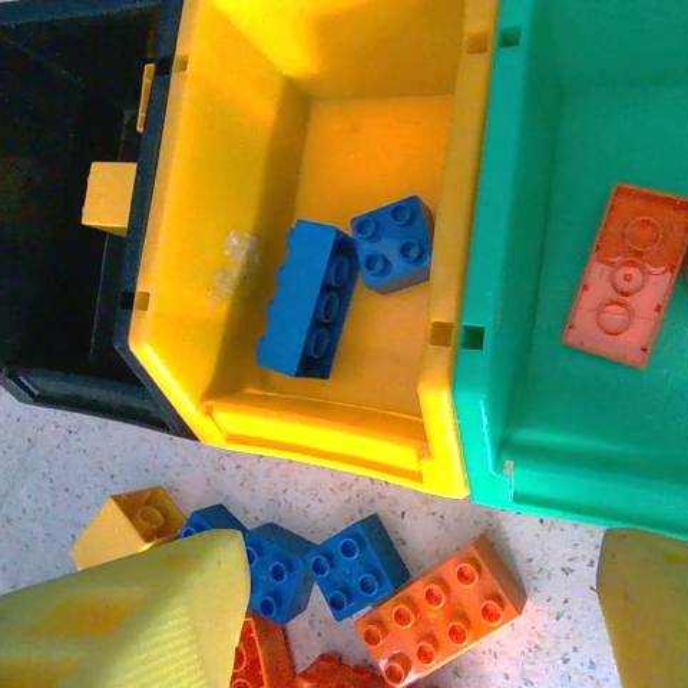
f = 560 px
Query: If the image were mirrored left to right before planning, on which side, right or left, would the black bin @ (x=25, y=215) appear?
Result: right
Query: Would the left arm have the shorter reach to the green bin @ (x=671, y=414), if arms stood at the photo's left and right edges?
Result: no
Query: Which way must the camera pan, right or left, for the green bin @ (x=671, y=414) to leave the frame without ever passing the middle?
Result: left
